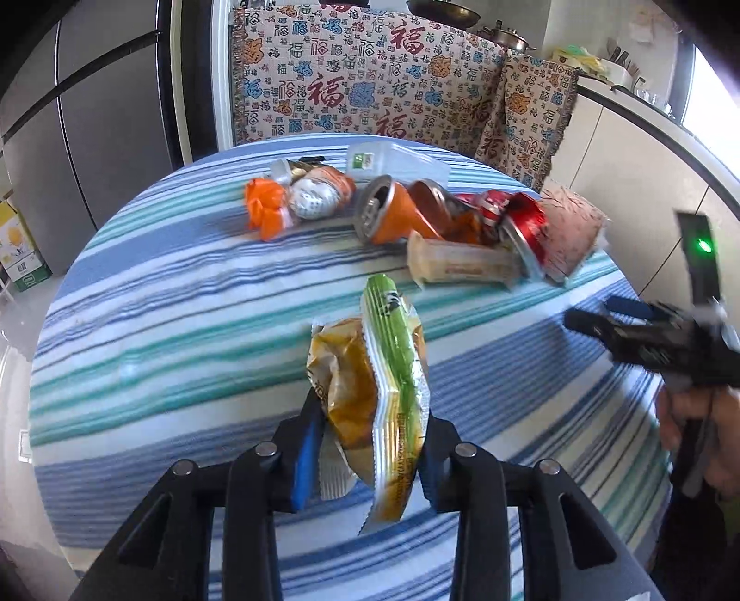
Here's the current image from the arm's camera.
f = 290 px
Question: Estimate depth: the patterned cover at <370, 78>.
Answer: Approximately 0.663 meters.

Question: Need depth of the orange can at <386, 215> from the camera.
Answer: It's 0.177 meters away.

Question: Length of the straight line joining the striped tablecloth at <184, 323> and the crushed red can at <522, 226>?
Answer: Straight line: 0.227 meters.

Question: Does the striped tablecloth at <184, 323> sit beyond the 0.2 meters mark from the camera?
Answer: nope

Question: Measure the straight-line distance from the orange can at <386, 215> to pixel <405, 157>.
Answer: Roughly 0.074 meters in a straight line.

